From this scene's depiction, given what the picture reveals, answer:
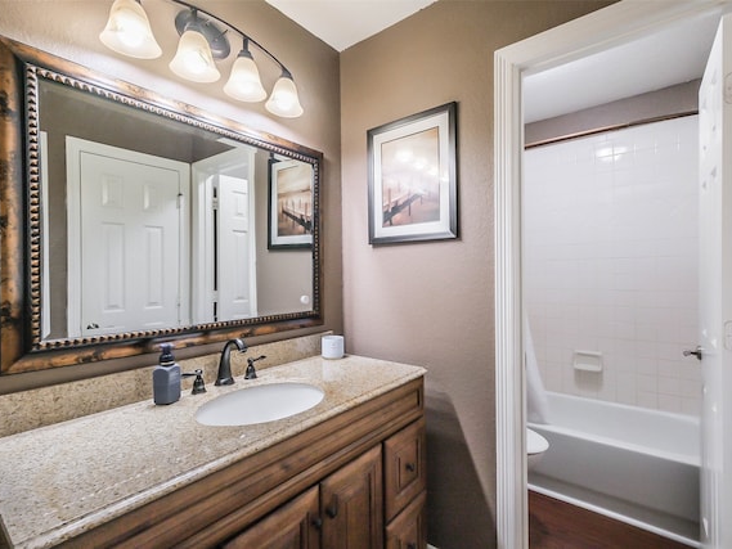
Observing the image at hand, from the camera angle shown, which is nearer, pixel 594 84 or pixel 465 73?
pixel 465 73

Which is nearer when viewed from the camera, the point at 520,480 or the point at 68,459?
the point at 68,459

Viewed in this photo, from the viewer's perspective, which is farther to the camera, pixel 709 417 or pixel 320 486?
pixel 709 417

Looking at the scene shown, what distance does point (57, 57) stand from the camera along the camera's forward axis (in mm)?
985

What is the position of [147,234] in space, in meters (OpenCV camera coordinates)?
(-0.73, -0.13, 1.18)

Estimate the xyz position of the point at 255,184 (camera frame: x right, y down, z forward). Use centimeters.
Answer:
(-48, -39, 152)

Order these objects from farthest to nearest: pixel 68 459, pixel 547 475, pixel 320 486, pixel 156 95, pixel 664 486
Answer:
pixel 547 475
pixel 664 486
pixel 156 95
pixel 320 486
pixel 68 459

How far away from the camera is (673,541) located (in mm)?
1740

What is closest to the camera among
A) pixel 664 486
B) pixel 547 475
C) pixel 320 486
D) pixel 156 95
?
pixel 320 486

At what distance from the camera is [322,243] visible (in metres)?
1.81

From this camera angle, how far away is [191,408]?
105cm

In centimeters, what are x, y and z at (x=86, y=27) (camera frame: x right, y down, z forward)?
(-83, -74, 105)

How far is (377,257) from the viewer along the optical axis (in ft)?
5.82

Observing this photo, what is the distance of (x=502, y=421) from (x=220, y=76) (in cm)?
175

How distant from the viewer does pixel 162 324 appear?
47.6 inches

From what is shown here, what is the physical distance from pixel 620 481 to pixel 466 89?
83.1 inches

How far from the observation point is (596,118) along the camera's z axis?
2518mm

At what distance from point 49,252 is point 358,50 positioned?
164 cm

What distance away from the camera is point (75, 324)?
1.02m

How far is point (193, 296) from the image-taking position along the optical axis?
1300 mm

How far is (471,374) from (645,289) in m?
1.67

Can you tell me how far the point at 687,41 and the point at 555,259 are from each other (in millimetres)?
1411

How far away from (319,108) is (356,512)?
5.71 ft
